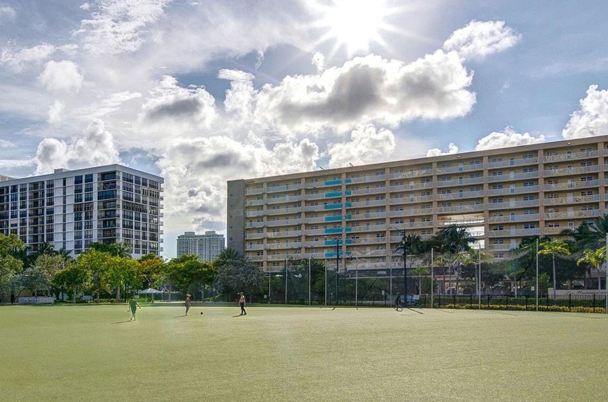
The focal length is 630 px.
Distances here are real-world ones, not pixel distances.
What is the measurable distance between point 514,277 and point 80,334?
144 ft

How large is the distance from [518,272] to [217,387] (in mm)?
51393

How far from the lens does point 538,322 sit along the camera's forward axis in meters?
32.4

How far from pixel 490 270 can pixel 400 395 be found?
5265 cm

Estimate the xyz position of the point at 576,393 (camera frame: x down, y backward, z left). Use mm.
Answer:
(3243, -11106, -4536)

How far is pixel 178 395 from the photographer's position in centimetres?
1060

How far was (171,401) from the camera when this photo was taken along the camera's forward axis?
1012 cm

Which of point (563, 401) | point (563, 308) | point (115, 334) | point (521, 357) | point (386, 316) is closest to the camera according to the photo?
point (563, 401)

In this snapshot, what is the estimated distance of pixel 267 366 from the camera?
14339 millimetres

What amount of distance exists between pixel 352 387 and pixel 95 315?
36.9 m

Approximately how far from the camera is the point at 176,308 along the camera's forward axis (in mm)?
62971

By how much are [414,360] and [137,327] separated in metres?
17.7

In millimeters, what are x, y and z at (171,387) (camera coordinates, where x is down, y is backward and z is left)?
(3454, -11428, 2463)

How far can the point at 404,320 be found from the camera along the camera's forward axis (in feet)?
113

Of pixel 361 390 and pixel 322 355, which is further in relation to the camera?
pixel 322 355

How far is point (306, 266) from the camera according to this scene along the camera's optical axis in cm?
7780

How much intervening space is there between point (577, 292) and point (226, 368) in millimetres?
51095

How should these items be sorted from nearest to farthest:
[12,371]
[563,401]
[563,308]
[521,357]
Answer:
1. [563,401]
2. [12,371]
3. [521,357]
4. [563,308]

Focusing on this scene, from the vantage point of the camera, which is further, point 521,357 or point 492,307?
point 492,307

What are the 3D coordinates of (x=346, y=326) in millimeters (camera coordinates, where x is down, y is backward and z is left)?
(5667, -28542, -1838)

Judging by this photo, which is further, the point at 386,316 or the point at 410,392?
the point at 386,316

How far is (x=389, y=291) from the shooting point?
2715 inches

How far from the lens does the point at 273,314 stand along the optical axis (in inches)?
1748
